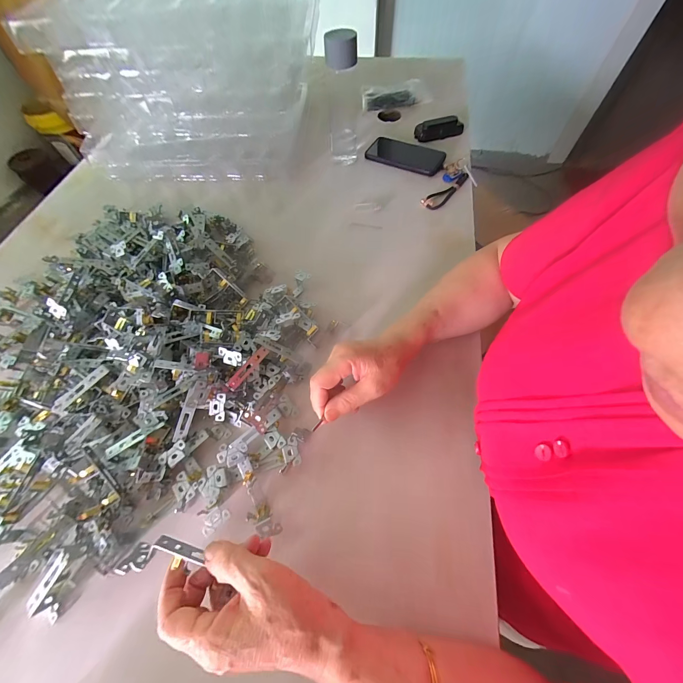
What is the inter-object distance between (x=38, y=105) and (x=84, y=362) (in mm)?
2447

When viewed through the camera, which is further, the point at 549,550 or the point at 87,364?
the point at 87,364

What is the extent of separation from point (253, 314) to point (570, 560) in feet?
1.357

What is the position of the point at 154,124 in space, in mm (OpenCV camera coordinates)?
(-367, -426, 565)

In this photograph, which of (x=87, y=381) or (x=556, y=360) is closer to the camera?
(x=556, y=360)

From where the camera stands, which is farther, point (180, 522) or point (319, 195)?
point (319, 195)

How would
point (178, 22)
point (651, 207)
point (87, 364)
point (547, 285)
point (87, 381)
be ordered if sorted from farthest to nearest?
point (178, 22)
point (87, 364)
point (87, 381)
point (547, 285)
point (651, 207)

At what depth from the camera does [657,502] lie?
159 millimetres

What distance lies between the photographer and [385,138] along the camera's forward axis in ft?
2.282

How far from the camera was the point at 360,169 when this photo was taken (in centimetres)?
65.3

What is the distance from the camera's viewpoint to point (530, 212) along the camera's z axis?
1975mm

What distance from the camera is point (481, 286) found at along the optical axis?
38.6 cm

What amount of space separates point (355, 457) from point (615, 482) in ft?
0.836

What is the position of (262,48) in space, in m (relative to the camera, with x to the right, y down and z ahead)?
(-0.126, -0.468, 0.460)

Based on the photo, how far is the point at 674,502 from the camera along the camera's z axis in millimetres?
154

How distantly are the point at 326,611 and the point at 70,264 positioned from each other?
24.63 inches

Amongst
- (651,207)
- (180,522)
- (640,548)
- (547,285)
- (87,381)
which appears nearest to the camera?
(640,548)

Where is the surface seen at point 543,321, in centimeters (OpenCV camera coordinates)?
(17.6, -1.7, 25.0)

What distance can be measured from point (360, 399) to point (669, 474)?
22.6cm

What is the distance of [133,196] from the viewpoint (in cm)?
66.7

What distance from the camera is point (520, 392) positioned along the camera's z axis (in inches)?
9.85

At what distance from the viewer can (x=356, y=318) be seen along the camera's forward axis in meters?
0.456

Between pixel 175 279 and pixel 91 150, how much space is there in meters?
0.406
